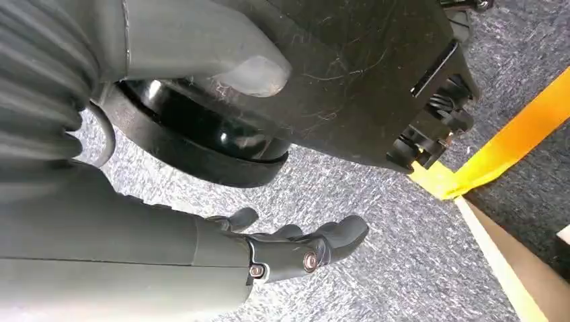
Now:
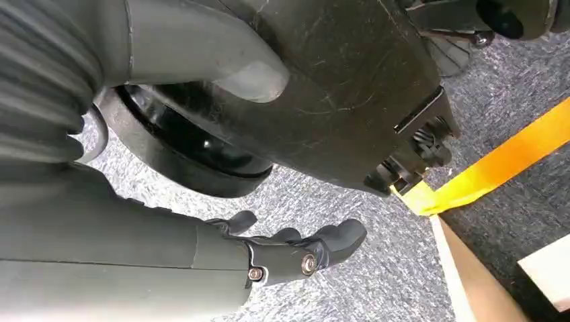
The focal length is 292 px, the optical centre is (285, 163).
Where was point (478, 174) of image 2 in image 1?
[498, 148]
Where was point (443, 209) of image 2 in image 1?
[467, 190]
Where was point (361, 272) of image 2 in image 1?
[391, 268]
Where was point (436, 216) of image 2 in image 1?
[461, 197]
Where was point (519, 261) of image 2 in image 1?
[559, 233]
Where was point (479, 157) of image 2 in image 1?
[496, 131]
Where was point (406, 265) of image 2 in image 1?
[437, 253]
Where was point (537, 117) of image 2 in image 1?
[551, 80]
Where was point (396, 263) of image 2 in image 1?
[427, 253]
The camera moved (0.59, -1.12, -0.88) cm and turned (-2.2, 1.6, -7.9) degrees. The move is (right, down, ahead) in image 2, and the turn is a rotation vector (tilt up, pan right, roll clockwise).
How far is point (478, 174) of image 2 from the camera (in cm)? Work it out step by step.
In image 1: (498, 148)
Lens distortion: small
Without the rotation = (498, 148) rotated by (2.2, -1.6, 7.9) degrees = (487, 166)
Parallax in x = 487 - 478 = 9 px, too small to triangulate
Estimated depth ≈ 39.0 cm
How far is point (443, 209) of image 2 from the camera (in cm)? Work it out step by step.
In image 1: (467, 190)
Lens distortion: small
Without the rotation = (467, 190) rotated by (2.2, -1.6, 7.9) degrees = (451, 202)
Parallax in x = 451 - 443 = 8 px, too small to triangulate
Estimated depth ≈ 40.7 cm
